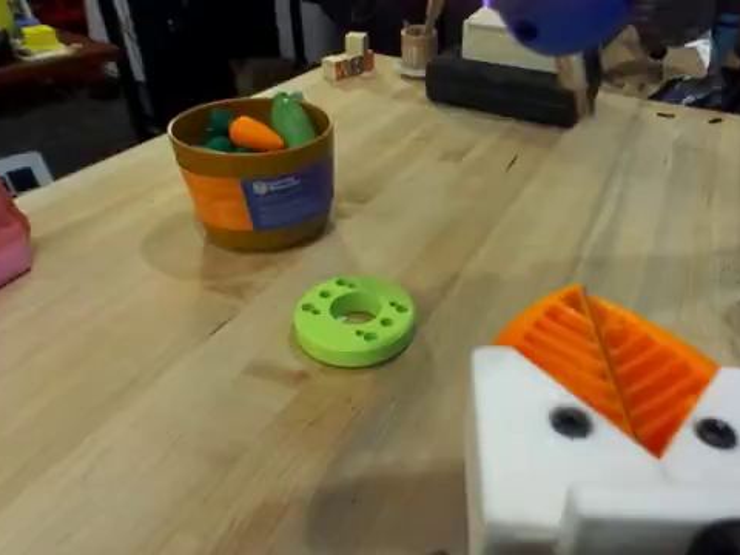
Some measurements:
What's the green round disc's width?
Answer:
Something like 0.085 m.
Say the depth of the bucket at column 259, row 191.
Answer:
Depth: 0.462 m.
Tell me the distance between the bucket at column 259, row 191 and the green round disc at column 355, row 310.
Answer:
approx 0.129 m
